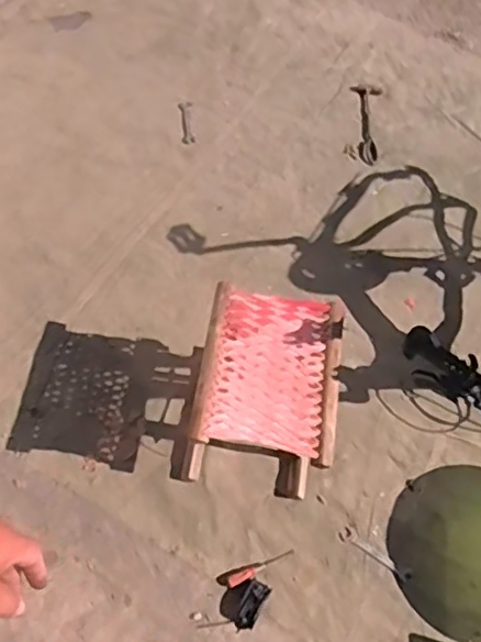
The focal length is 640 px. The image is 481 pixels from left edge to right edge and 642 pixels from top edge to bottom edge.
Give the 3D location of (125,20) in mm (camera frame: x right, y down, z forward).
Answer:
(-329, -860, 1823)

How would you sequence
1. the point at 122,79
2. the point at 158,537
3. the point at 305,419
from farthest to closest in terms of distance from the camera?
1. the point at 122,79
2. the point at 158,537
3. the point at 305,419

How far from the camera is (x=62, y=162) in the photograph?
169.7 cm

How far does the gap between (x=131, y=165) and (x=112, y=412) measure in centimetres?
69.3

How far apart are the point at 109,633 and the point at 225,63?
1480 millimetres

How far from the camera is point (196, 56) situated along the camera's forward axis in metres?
1.825

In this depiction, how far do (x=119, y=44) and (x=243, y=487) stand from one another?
4.178ft

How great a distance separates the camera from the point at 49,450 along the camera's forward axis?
1.353 metres

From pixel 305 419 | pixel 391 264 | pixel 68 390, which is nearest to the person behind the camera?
pixel 305 419

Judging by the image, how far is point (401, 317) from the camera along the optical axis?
1538mm

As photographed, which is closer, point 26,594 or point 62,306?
point 26,594

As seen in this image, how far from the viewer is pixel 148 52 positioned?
5.917 ft

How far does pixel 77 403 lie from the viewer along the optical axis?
55.21 inches

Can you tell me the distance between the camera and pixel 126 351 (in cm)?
146.4

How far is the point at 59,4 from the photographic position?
1.825 meters

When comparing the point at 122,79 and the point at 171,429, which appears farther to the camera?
the point at 122,79

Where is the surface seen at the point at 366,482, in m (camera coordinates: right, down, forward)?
(0.266, 0.342, 1.362)

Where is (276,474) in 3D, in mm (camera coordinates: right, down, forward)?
(75, 325, 1348)

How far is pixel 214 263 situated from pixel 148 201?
24.9cm

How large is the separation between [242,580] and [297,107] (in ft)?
4.064

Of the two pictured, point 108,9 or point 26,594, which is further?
point 108,9

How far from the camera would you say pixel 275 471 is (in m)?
1.352

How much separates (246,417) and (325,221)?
70.8 cm
